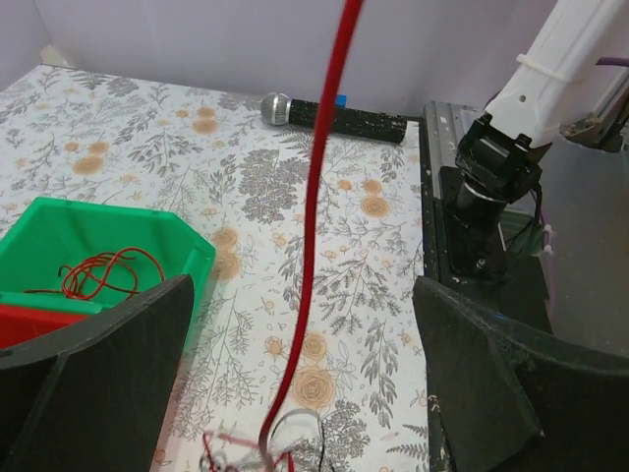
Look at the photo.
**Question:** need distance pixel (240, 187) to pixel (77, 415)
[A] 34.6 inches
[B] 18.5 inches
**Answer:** B

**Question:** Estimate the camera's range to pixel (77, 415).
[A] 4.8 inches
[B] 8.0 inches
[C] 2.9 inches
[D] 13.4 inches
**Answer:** C

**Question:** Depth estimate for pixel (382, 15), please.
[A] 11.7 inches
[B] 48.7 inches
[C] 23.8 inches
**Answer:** C

